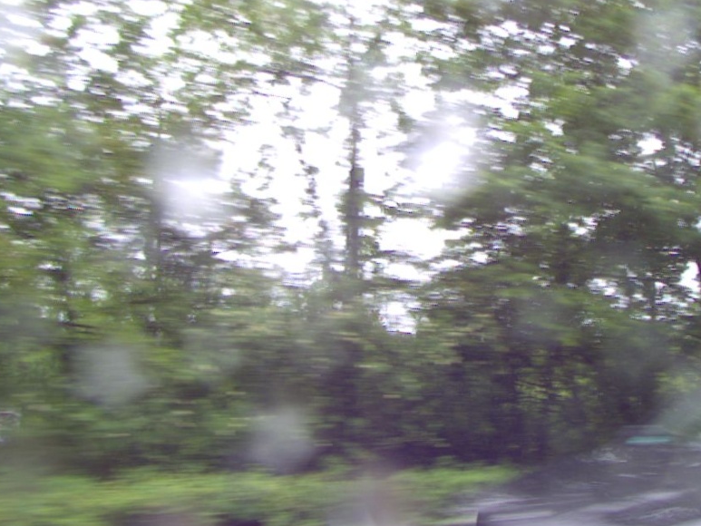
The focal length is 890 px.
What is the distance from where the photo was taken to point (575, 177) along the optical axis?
7.99 meters

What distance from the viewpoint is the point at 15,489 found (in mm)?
6185

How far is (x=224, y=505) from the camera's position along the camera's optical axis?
6432mm

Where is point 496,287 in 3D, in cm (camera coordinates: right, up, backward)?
(152, -25, -936)

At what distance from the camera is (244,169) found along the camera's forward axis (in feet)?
40.2

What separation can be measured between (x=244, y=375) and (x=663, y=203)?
3.90 m

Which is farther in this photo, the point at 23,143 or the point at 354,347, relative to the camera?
the point at 354,347

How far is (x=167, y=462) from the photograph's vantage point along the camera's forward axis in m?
7.45

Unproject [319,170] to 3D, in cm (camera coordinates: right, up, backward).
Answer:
(-41, 118, -1225)

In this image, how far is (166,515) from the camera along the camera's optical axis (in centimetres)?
615

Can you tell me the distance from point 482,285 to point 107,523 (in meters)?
4.44

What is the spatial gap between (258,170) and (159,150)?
4.21m

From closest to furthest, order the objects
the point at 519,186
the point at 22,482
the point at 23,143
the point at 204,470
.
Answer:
the point at 22,482 < the point at 204,470 < the point at 23,143 < the point at 519,186

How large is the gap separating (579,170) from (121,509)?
4668 millimetres

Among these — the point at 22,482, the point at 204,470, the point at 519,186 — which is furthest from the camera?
the point at 519,186

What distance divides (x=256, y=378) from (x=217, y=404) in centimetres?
128

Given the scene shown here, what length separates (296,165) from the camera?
39.6 ft

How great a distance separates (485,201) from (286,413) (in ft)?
9.75

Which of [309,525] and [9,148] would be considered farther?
[9,148]

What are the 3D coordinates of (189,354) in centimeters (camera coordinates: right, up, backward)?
(-136, -74, -749)

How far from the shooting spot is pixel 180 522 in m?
6.32

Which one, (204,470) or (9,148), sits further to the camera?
(9,148)

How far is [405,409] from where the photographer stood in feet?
27.6
